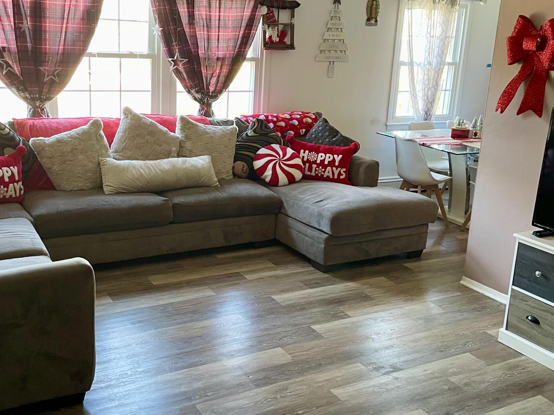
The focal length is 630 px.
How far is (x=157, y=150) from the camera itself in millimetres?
4494

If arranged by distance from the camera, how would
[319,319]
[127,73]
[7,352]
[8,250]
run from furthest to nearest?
[127,73] → [319,319] → [8,250] → [7,352]

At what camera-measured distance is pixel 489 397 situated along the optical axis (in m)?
2.82

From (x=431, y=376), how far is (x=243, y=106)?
3.40 metres

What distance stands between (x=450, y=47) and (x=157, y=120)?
3641mm

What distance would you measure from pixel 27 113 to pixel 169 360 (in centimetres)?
263

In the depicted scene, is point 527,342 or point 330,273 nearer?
point 527,342

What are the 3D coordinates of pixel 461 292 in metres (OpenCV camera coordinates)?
(1.17, 0.54, 4.02)

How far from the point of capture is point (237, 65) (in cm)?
533

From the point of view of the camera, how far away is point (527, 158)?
3.62 meters

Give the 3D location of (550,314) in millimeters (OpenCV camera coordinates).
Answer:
(1330, 521, 3097)

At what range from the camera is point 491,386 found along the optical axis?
2.92m

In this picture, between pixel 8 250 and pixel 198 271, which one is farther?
pixel 198 271

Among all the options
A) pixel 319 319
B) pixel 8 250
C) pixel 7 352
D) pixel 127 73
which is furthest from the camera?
pixel 127 73

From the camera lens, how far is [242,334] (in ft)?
10.7

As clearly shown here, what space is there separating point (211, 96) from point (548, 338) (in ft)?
10.7

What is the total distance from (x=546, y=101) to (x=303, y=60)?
2.75 meters

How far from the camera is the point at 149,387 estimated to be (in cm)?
271

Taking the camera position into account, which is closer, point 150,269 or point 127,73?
point 150,269

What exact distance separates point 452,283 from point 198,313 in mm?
1737

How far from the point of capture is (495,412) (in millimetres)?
2707

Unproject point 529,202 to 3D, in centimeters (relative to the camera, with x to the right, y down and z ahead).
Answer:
(144, -3, 363)

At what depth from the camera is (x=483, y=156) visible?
3.91m
